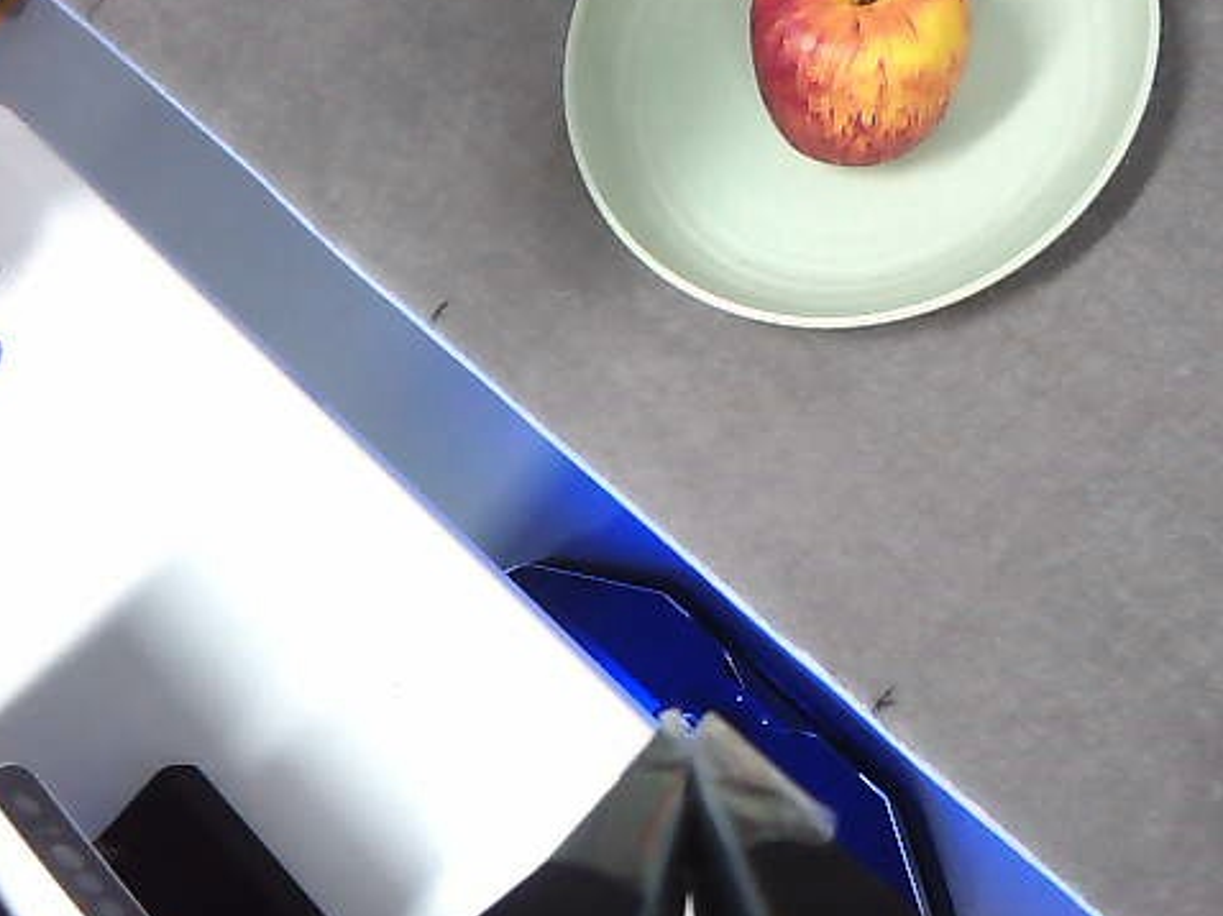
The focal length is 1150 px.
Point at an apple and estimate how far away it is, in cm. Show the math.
Position in the image: (858, 37)
Edges: (753, 43), (968, 43)
Span in pixels = 968 - 753 = 215 px
Real span ≈ 6.7 cm
Distance = focal length × real span / span in pixels = 1150 × 6.7 / 215 = 35.8 cm
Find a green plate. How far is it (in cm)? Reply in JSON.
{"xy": [697, 175], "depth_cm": 42.7}
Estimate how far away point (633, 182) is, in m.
0.429
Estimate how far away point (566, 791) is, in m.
0.397
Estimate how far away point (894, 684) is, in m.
0.381
